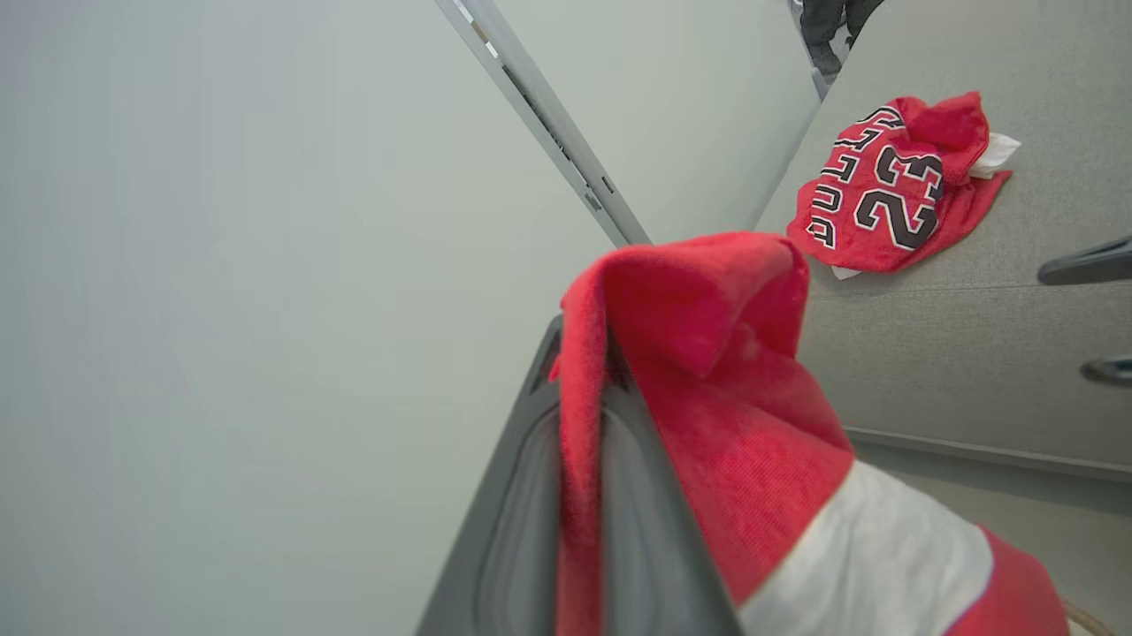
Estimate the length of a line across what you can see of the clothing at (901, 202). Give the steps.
Actual size ≈ 15.2 cm
Edges: (861, 119), (927, 256)
Size in the image = sqrt((927 - 861)^2 + (256 - 119)^2) = 152 px
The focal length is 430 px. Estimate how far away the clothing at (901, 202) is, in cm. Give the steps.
Depth = focal length * actual size / size in the image = 430 * 15.2 / 152 = 43.0 cm
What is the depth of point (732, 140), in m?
1.011
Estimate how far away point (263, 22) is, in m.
0.457
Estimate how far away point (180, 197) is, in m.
0.413
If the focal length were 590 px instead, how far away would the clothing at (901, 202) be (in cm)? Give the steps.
Depth = focal length * actual size / size in the image = 590 * 15.2 / 152 = 59.0 cm
